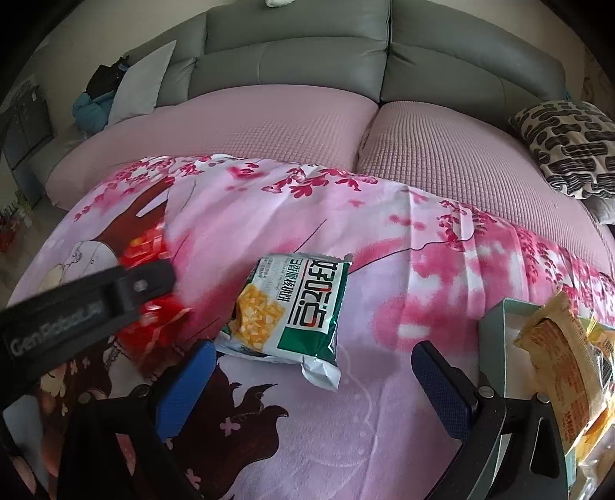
Any idea how far pixel (x=374, y=458) is from the pale green box at (x=496, y=319)? A rough figure will do. -> 100 millimeters
What depth would a depth sensor at the camera report for pixel (x=224, y=332)? A rough figure will do. -> 108 millimeters
Estimate the camera's range to pixel (x=374, y=458). A rough figure will do. -> 87 millimeters
